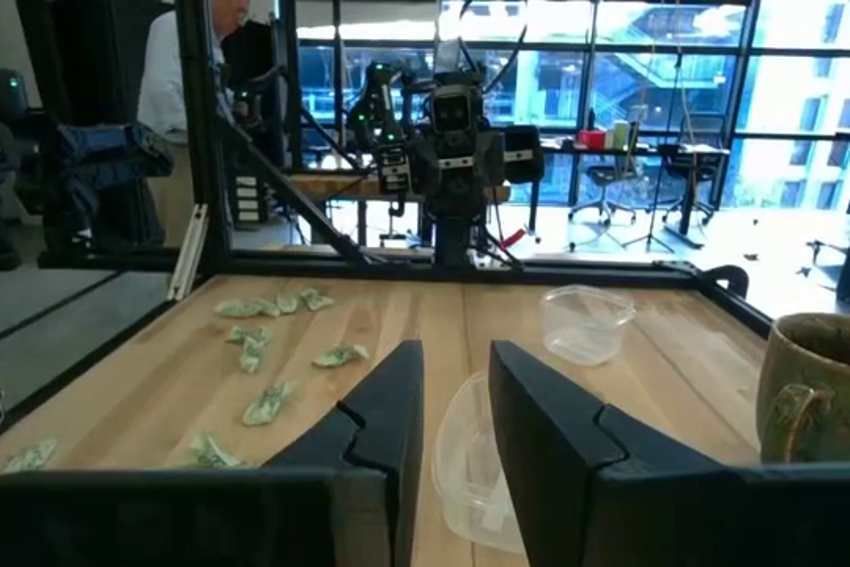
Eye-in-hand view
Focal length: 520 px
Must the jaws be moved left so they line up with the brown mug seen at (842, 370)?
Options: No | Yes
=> No
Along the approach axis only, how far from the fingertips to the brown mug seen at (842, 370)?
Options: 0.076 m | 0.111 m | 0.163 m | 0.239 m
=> 0.163 m
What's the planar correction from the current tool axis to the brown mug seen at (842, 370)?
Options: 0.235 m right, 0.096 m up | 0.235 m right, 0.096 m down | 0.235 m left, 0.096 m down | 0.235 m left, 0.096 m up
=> 0.235 m right, 0.096 m down
